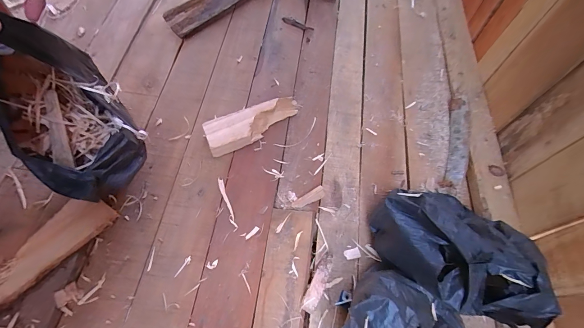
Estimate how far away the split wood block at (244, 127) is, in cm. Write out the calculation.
Opposite edges: (207, 141), (299, 107)
Actual span ≈ 18.1 cm
Apparent span = sqrt((299 - 207)^2 + (141 - 107)^2) = 98 px
Focal length ≈ 290 px
Depth = focal length * actual span / apparent span = 290 * 18.1 / 98 = 53.6 cm
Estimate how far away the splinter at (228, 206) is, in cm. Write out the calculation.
Opposite edges: (218, 177), (235, 228)
Actual span ≈ 9.0 cm
Apparent span = sqrt((235 - 218)^2 + (228 - 177)^2) = 54 px
Depth = focal length * actual span / apparent span = 290 * 9.0 / 54 = 48.3 cm
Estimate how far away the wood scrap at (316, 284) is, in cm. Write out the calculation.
Opposite edges: (330, 255), (306, 312)
Actual span ≈ 9.1 cm
Apparent span = sqrt((330 - 306)^2 + (312 - 255)^2) = 62 px
Depth = focal length * actual span / apparent span = 290 * 9.1 / 62 = 42.6 cm
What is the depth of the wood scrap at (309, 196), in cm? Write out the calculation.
Opposite edges: (292, 207), (323, 189)
Actual span ≈ 6.2 cm
Apparent span = sqrt((323 - 292)^2 + (207 - 189)^2) = 36 px
Depth = focal length * actual span / apparent span = 290 * 6.2 / 36 = 49.9 cm
